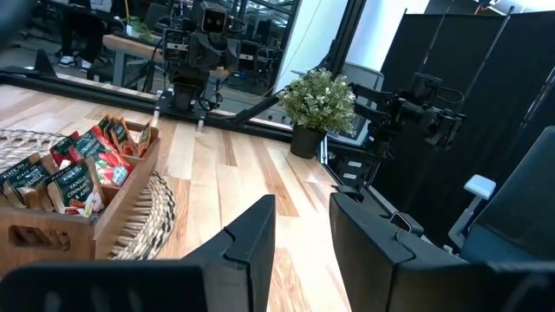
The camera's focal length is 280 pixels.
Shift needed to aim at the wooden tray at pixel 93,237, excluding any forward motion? 16.6 centimetres left / 8.7 centimetres down
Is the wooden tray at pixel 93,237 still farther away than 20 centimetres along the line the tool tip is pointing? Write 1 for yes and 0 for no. 0
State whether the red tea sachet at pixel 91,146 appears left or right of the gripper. left
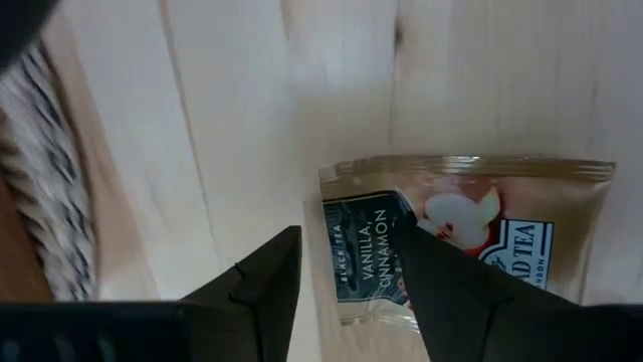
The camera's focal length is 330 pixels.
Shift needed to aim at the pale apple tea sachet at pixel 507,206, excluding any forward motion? 3.6 centimetres right / 2.2 centimetres up
